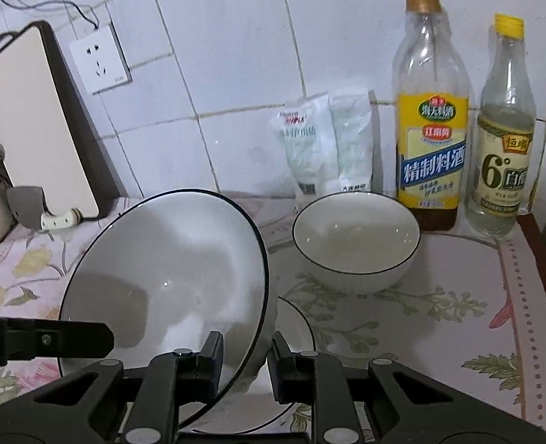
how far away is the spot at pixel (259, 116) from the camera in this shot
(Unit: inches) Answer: ~15.9 in.
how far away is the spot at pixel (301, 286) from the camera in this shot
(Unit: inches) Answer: ~12.8 in.
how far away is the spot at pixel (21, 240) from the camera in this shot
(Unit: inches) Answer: ~20.7 in.
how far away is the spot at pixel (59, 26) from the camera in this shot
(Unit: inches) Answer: ~14.2 in.
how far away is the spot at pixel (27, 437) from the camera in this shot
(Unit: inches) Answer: ~1.6 in.
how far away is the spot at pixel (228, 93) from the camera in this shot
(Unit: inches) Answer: ~15.5 in.
